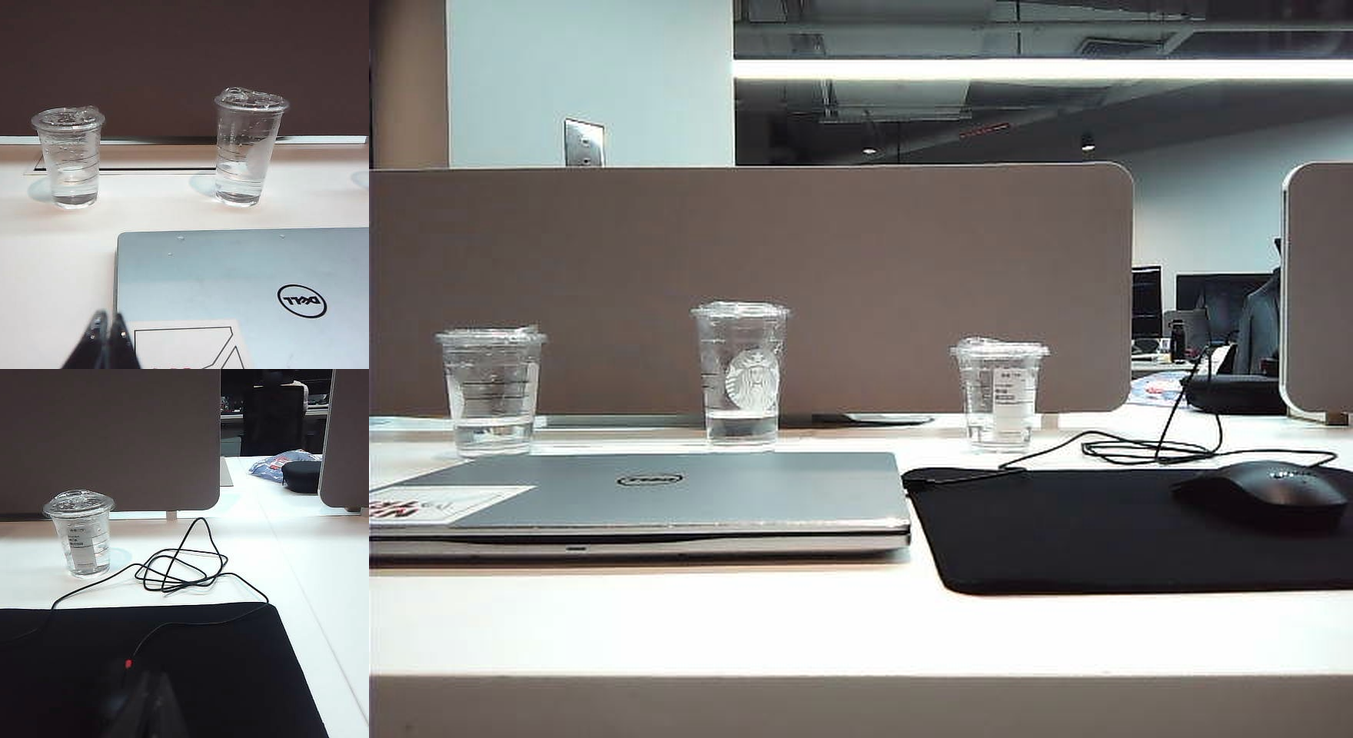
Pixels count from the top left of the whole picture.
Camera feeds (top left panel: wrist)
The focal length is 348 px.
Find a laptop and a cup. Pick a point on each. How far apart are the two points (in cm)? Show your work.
Laptop: pixel (253, 295), depth ≈ 31.3 cm
Cup: pixel (69, 158), depth ≈ 45.3 cm
Difference across the image ≈ 23.6 cm
Depth difference = 45.3 − 31.3 = 14.0 cm
Distance = √(difference across the image² + depth difference²) = √(23.6² + 14.0²) = 27.4 cm
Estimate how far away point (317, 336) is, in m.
0.275
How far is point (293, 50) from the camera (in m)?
0.651
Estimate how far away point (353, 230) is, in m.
0.410
